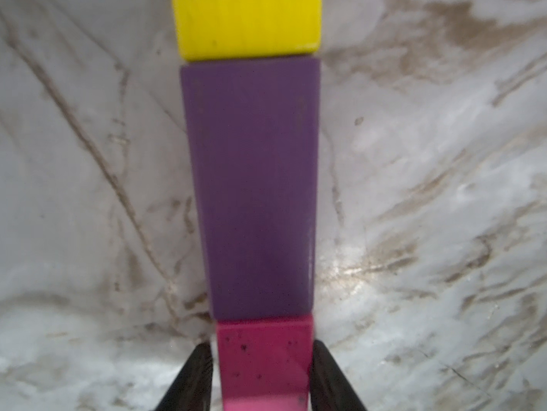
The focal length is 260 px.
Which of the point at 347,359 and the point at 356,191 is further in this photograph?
the point at 347,359

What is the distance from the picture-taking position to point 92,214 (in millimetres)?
74

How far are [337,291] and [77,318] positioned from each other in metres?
0.089

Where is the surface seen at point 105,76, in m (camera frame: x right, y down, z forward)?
(-0.042, -0.030, 0.063)

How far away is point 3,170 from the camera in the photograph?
0.067 m

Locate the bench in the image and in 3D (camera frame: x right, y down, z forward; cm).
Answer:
(456, 207), at (5.6, 0.0, 8.4)

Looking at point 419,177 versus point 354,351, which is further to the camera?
point 354,351

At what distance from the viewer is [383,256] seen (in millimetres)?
87

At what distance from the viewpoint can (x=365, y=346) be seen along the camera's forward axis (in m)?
0.100

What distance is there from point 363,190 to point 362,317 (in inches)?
1.76

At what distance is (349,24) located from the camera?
0.212ft

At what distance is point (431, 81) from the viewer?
7.1 cm

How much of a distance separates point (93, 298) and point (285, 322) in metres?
0.064

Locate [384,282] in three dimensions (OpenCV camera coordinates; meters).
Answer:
(0.038, 0.025, 0.091)

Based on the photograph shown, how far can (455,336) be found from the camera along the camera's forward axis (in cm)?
10.2

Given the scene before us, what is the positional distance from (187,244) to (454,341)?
105 millimetres

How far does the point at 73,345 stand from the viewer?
0.088 metres
